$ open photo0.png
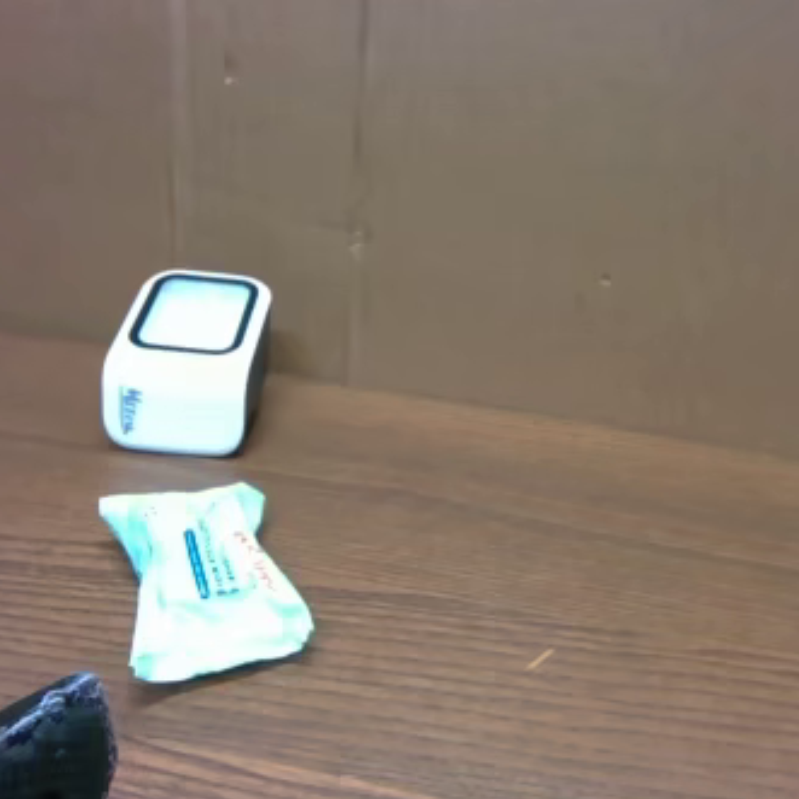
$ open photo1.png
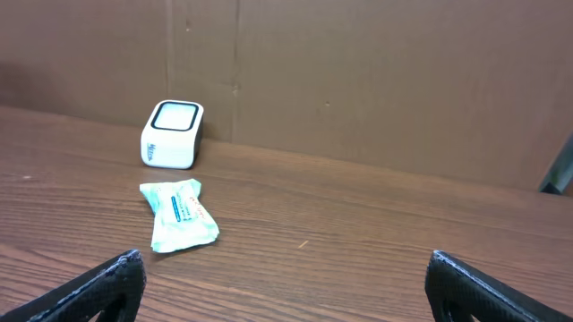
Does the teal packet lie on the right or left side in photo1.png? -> left
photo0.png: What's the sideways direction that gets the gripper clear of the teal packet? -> right
